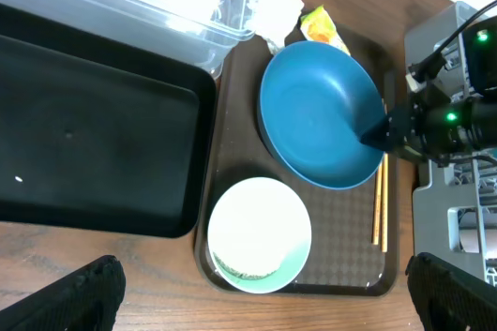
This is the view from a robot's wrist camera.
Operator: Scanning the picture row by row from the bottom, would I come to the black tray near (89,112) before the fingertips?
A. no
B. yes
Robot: A. no
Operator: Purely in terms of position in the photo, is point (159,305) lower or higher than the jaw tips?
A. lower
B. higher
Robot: A. lower
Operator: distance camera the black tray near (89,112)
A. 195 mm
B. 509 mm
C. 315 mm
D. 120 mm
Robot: C. 315 mm
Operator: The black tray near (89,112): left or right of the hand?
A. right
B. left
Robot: B. left
